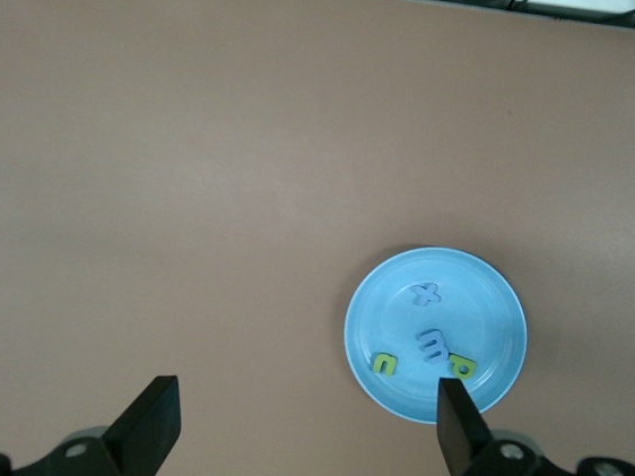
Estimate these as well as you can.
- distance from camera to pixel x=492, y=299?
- About 481 mm
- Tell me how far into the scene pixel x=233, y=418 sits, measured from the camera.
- About 549 mm
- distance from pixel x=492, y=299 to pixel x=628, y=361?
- About 169 mm
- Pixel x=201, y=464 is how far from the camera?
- About 559 mm
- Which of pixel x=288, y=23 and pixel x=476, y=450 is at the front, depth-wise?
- Pixel x=476, y=450
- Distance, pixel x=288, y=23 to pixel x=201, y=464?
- About 553 mm
